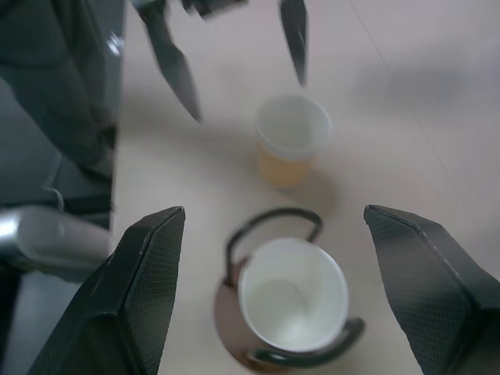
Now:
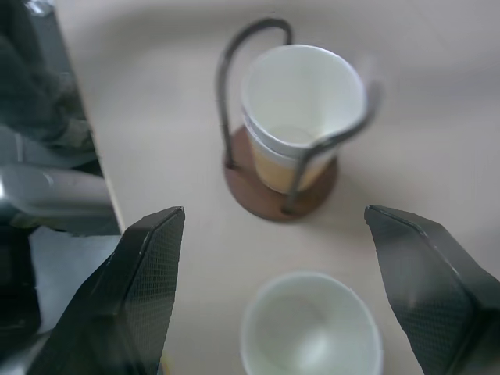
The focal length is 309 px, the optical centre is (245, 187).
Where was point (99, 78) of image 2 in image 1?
[132, 158]
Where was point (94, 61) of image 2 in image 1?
[134, 140]
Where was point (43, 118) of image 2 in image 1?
[85, 144]
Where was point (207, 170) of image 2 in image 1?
[200, 279]
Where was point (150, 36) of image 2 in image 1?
[189, 130]
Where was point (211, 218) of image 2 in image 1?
[188, 331]
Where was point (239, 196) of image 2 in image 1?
[222, 317]
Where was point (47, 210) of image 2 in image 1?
[48, 258]
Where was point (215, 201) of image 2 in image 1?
[197, 314]
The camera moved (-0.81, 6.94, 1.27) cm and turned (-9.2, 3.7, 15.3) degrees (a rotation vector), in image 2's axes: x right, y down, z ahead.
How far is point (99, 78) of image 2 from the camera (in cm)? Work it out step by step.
In image 1: (132, 158)
Lens distortion: small
Without the rotation = (132, 158) rotated by (9.2, -3.7, -15.3) degrees = (96, 141)
Shift in y = 141 - 78 = 63 px
Pixels from centre = 141 - 187 = -46 px
Depth = (focal length * move down - pixels from centre * move ahead) / shift = (309 * 6.94 - (-46) * 1.27) / 63 = (2144.46 - (-58.42)) / 63 = 2202.88 / 63 = 35.0 cm
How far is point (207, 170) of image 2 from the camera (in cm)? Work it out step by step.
In image 1: (200, 279)
Lens distortion: small
Without the rotation = (200, 279) rotated by (9.2, -3.7, -15.3) degrees = (200, 239)
Shift in y = 239 - 170 = 69 px
Pixels from centre = 239 - 187 = 52 px
Depth = (focal length * move down - pixels from centre * move ahead) / shift = (309 * 6.94 - 52 * 1.27) / 69 = (2144.46 - 66.04) / 69 = 2078.42 / 69 = 30.1 cm
